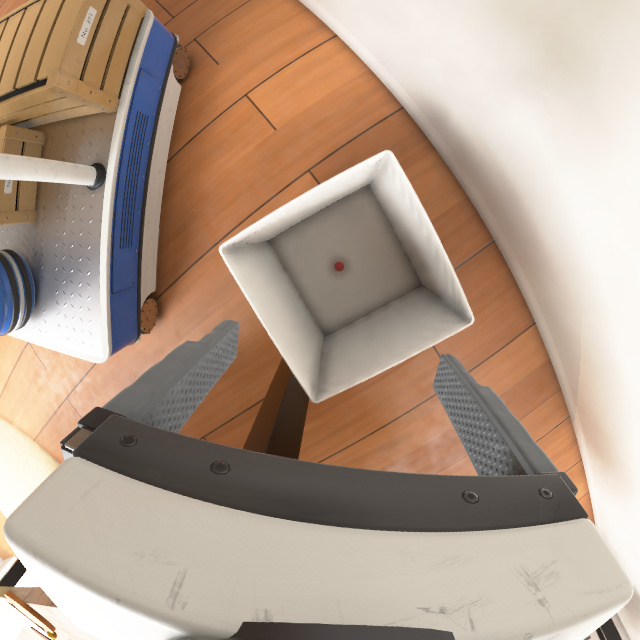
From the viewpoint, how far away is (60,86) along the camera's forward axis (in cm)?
32.9

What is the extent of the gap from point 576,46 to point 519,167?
0.955ft

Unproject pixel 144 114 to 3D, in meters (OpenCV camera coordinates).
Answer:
(-0.390, -0.456, 0.570)

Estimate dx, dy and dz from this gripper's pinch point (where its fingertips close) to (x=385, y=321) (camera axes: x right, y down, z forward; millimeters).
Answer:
(133, -19, 520)

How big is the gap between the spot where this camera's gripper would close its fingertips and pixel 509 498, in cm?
14.8

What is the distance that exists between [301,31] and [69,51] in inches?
23.85

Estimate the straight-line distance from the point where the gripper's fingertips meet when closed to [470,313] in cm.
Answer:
36.3

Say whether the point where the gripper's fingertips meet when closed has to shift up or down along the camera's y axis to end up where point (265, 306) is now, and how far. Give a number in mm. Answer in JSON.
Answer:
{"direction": "up", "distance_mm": 45}

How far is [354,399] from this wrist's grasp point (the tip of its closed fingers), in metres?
0.752

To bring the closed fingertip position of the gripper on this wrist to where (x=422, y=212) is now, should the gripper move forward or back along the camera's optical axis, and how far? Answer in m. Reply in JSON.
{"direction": "forward", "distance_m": 0.249}

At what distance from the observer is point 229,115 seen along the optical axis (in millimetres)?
737

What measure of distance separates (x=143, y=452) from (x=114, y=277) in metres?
0.701

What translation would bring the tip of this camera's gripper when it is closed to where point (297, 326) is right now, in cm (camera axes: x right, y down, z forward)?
(-5.8, -0.9, 47.5)

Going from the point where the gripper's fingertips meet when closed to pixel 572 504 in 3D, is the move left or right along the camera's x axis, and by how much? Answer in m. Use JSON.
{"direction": "right", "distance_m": 0.054}

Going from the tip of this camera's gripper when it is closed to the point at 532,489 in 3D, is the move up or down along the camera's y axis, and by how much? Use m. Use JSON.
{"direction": "down", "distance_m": 0.022}

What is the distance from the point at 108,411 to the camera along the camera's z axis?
0.292 feet

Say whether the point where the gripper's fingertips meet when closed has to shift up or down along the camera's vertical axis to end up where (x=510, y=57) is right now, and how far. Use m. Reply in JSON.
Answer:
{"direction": "up", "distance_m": 0.362}

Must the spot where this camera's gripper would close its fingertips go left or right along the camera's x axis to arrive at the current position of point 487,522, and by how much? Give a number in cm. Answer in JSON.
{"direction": "right", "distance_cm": 2.5}

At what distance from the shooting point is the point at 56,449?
110.4 cm

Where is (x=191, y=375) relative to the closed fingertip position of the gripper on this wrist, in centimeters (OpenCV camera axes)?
(-6.6, 0.1, -7.4)
